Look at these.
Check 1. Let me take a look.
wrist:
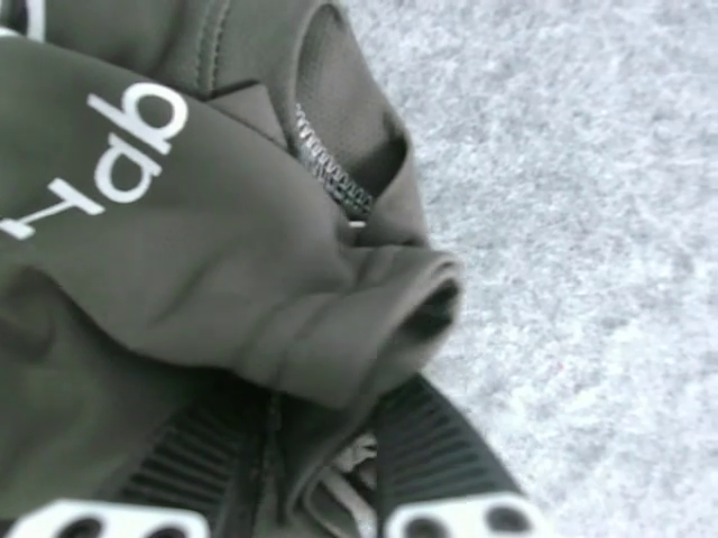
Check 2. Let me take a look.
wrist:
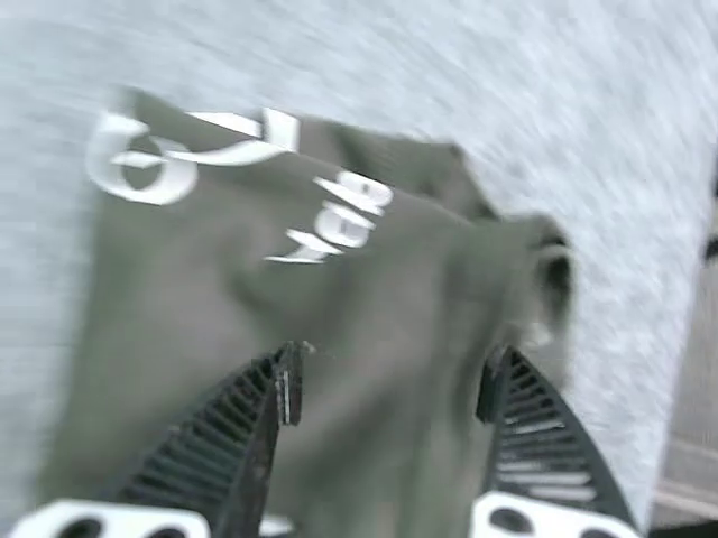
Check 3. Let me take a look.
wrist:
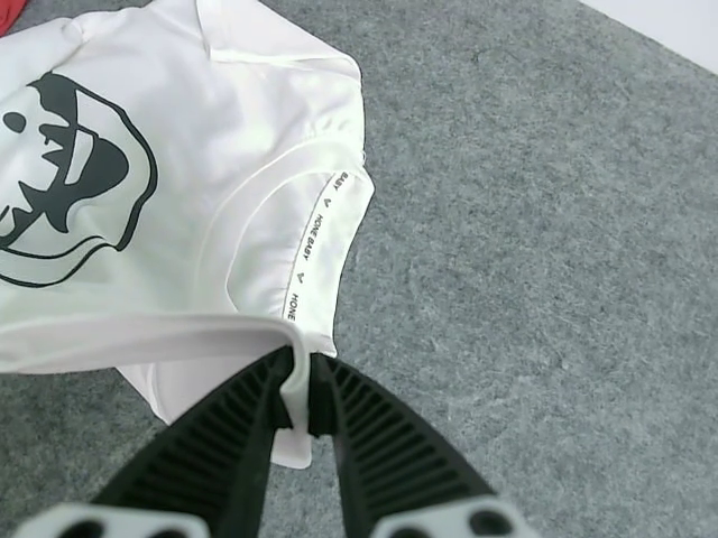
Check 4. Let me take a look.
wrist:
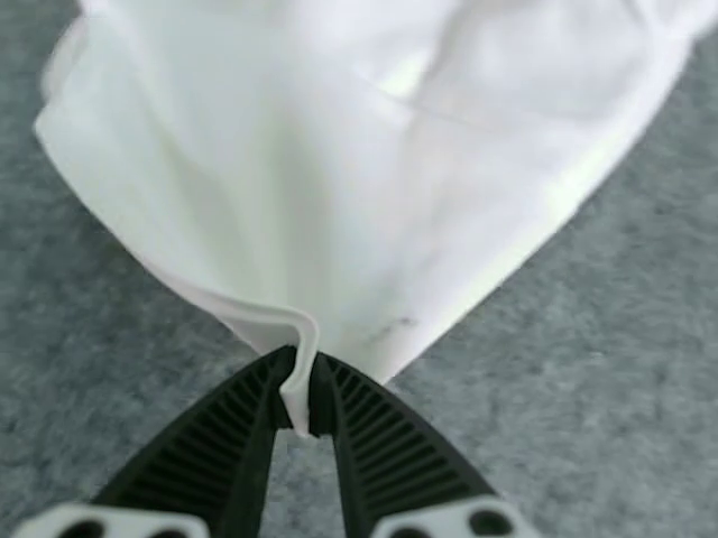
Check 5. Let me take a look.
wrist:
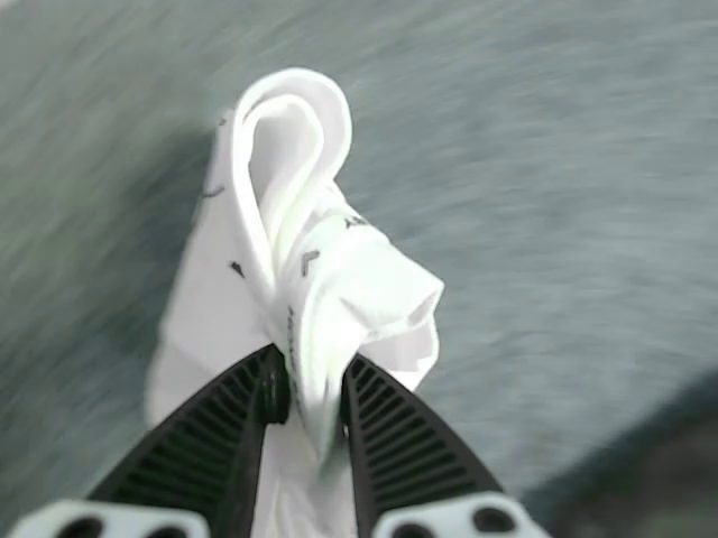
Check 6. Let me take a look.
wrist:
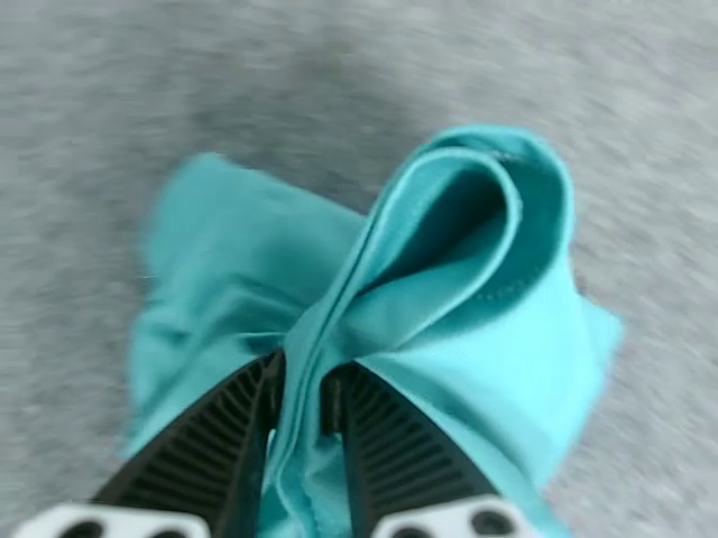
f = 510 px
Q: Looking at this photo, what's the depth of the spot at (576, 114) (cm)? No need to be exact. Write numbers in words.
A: twenty-four centimetres
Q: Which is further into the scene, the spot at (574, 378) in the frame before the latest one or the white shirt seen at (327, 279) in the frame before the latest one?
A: the spot at (574, 378) in the frame before the latest one
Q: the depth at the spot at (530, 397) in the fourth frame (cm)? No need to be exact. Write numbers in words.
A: fifteen centimetres
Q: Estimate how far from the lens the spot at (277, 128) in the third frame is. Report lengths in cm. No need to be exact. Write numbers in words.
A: twenty-four centimetres
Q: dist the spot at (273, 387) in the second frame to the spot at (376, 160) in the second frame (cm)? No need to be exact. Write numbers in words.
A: thirteen centimetres
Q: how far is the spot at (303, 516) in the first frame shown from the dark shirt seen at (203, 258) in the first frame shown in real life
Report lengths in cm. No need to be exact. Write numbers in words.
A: six centimetres
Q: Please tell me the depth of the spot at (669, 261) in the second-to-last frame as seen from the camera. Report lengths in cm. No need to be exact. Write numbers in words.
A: twenty-seven centimetres
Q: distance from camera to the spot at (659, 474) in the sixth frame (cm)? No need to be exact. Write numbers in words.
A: twenty-two centimetres
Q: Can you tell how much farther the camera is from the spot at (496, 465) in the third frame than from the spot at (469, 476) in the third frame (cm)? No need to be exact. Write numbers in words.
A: seventeen centimetres
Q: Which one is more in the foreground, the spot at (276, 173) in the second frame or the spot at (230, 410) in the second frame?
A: the spot at (230, 410) in the second frame
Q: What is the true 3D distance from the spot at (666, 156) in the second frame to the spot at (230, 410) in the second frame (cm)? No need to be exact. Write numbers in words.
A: twenty centimetres
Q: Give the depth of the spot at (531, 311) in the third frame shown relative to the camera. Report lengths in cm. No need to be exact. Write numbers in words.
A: twenty-eight centimetres
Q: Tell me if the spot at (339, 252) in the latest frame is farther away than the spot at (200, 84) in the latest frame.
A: no
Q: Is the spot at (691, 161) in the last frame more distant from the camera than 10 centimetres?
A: yes
